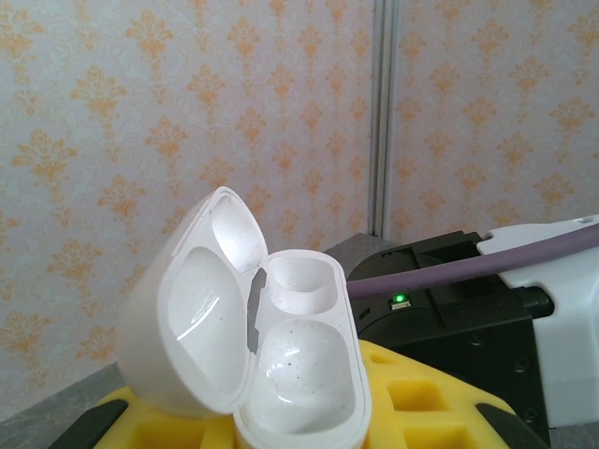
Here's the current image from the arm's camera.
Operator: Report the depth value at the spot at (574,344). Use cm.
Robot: 10.9 cm.
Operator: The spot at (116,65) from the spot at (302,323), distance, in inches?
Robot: 17.8 in.
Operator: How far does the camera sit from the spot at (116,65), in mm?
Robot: 421 mm.
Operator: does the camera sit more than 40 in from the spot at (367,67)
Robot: Nope.
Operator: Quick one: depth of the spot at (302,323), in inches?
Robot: 2.9 in.
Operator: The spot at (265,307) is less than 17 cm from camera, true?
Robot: Yep.
